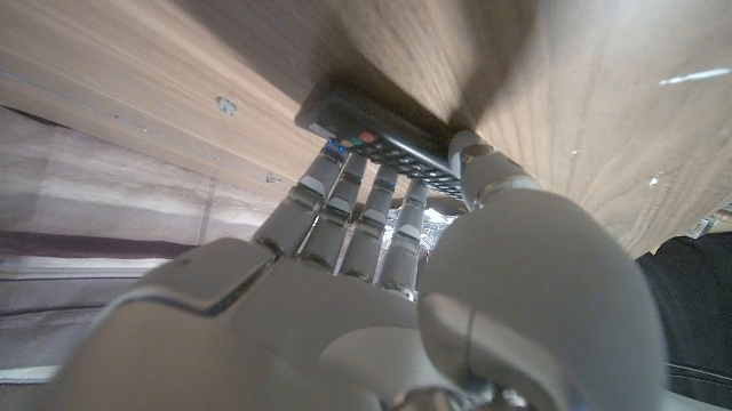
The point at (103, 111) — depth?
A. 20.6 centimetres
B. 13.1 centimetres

A.

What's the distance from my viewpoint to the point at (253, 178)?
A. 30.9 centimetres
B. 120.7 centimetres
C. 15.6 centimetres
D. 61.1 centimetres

A.

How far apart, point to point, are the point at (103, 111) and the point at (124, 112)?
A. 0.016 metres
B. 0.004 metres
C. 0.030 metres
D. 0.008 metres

C.

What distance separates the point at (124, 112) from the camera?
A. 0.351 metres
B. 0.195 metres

B.

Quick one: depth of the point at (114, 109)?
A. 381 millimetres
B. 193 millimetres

B.

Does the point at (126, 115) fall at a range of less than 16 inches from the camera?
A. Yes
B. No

A.

